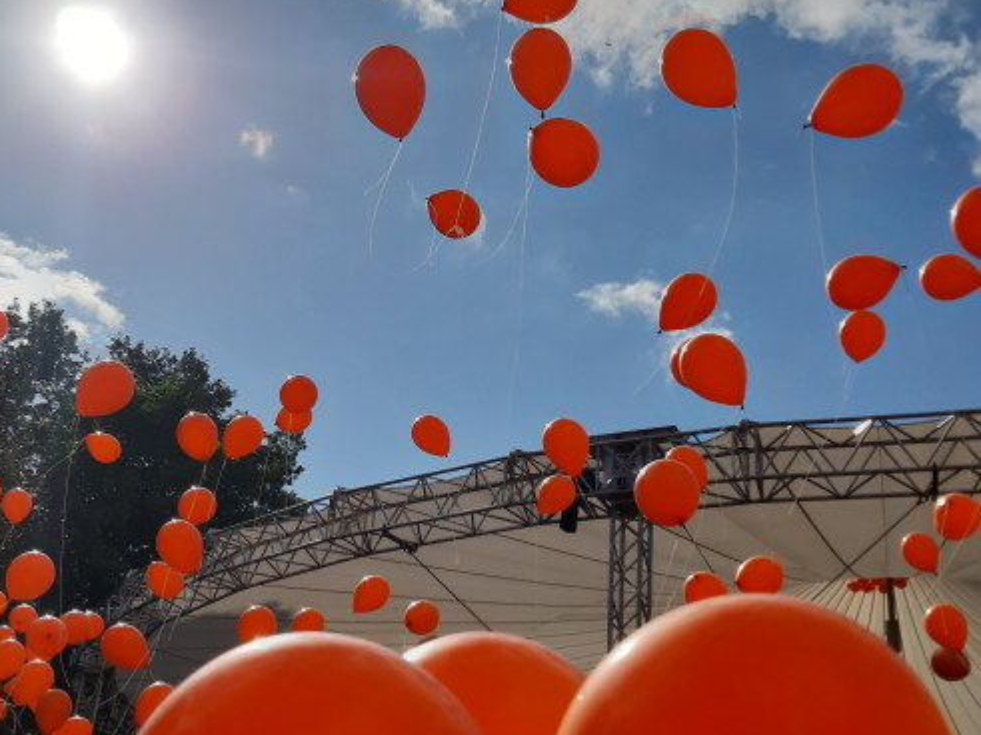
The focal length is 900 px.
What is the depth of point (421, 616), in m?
6.951
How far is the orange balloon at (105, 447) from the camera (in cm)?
646.5
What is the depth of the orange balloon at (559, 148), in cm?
348.4
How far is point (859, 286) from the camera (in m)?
3.877
